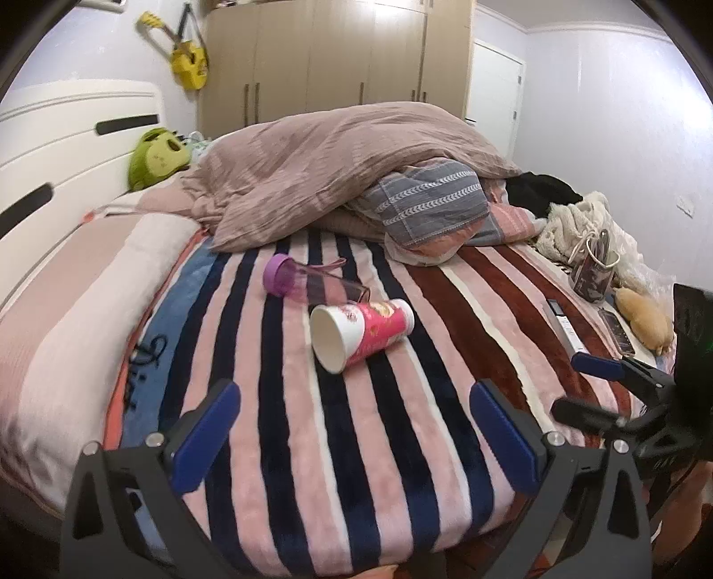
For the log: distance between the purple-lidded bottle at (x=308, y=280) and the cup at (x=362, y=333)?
15.8cm
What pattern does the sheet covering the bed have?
It has stripes in pink, dark navy, white, brown and blue.
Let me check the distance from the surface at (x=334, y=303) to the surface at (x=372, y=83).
198.9cm
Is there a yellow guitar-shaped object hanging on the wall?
Yes, there is.
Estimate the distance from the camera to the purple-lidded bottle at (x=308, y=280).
42.4cm
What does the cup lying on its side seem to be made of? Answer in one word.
Paper
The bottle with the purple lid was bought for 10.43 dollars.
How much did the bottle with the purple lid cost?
10.43 dollars
